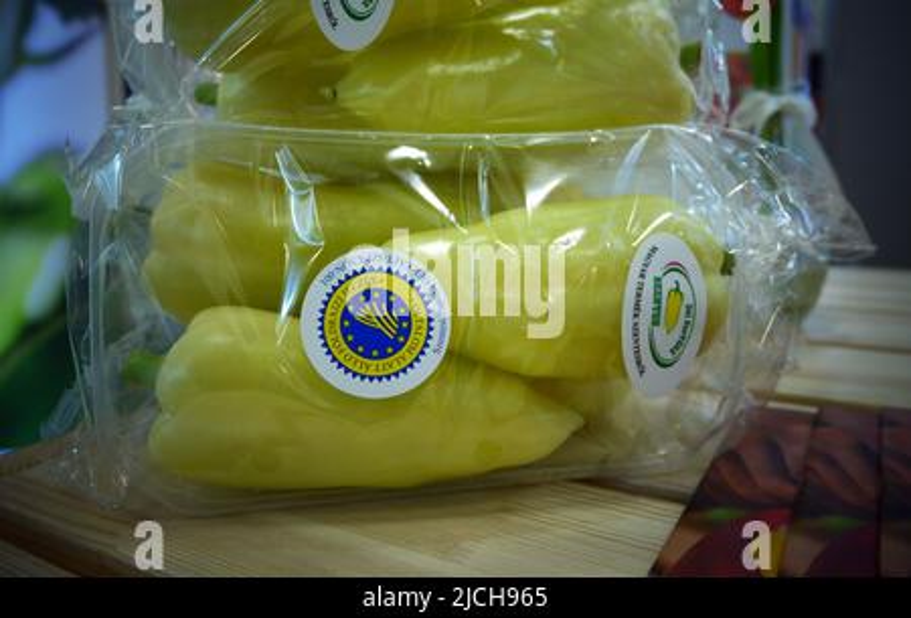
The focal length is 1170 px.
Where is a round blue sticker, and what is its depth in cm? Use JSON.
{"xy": [375, 323], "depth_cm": 33.5}
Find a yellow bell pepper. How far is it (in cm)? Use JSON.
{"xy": [333, 430], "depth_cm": 33.9}
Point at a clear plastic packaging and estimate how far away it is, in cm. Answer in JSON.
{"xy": [426, 306], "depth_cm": 33.7}
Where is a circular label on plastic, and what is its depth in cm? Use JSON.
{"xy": [663, 315], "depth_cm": 35.6}
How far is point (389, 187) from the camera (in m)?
0.36
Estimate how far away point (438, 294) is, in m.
0.34
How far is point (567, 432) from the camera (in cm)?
36.4
